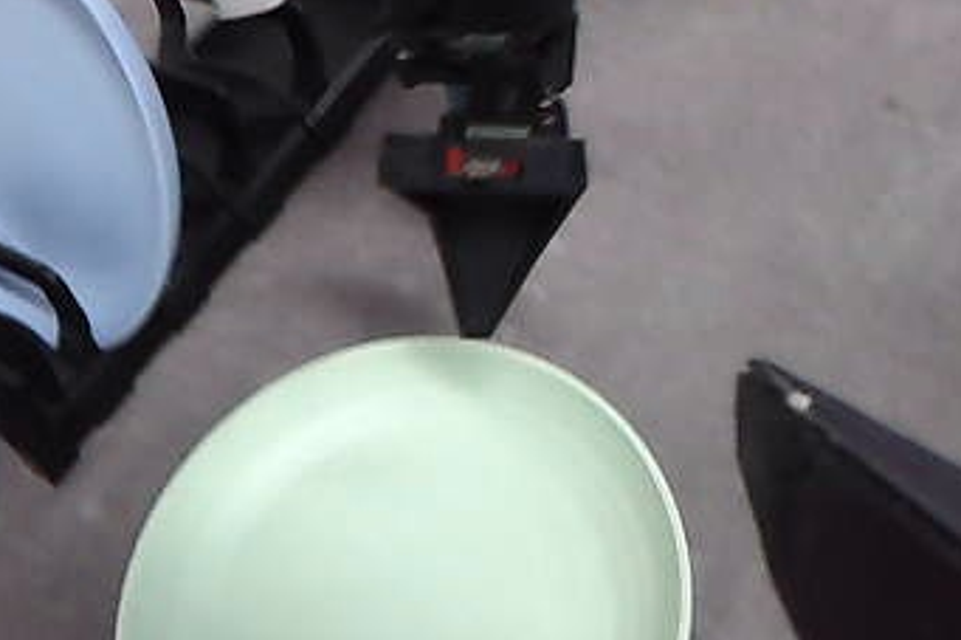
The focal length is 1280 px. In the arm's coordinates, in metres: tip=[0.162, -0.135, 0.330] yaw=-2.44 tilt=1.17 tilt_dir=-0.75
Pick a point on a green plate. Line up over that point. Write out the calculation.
Green plate: pixel (404, 587)
Where the gripper would land: below the image
Error right in the image ≈ -0.080 m
Error up in the image ≈ 0.155 m
Image right, in the arm's axes = (cos(yaw), sin(yaw)) = (cos(-2.44), sin(-2.44)) = (-0.764, -0.645)
Image up, in the arm's axes = (-sin(yaw), cos(yaw)) = (0.645, -0.764)
Move = error right × image right + error up × image up = -0.080 × (-0.764, -0.645) + 0.155 × (0.645, -0.764) = (0.161, -0.067) m
Target = tip + move = (0.162, -0.135) + (0.161, -0.067) = (0.323, -0.202) m
Length of the move = √(0.161² + (-0.067)²) = 0.174 m
Lined up already (within 0.02 m)? 0.174 ≥ 0.02, so no
